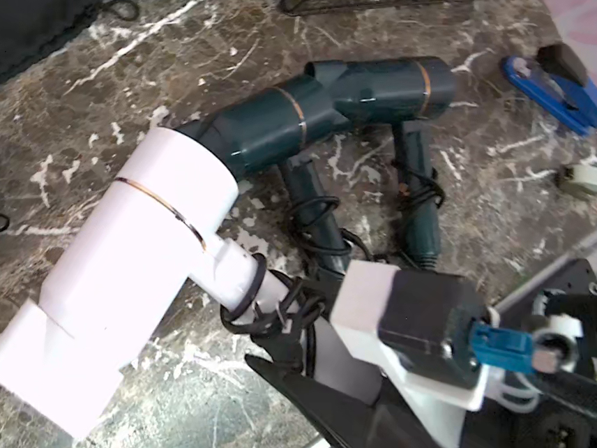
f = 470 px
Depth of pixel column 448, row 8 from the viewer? 67.7 cm
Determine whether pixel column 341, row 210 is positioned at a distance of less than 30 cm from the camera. no
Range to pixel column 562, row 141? 76.1 cm
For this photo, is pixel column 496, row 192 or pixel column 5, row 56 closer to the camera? pixel column 5, row 56
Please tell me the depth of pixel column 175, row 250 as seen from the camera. 24.5 cm
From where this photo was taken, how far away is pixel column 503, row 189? 68.5 cm
